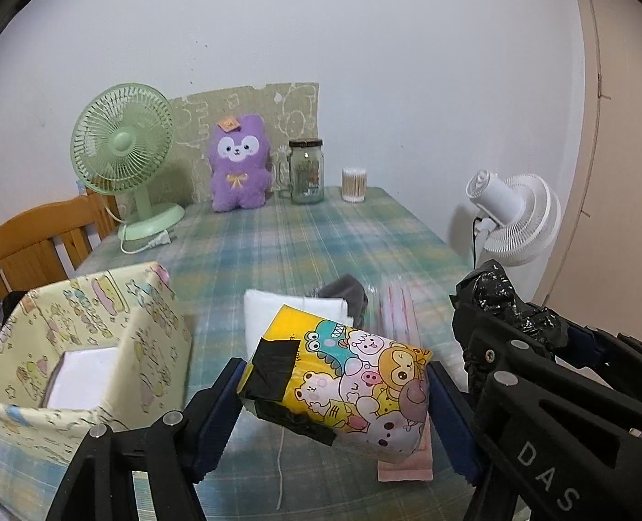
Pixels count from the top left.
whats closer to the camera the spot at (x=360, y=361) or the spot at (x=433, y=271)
The spot at (x=360, y=361)
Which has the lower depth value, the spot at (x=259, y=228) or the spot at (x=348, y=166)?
The spot at (x=259, y=228)
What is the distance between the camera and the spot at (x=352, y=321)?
About 0.215 meters
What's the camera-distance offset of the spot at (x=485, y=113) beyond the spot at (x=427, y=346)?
About 0.412 meters
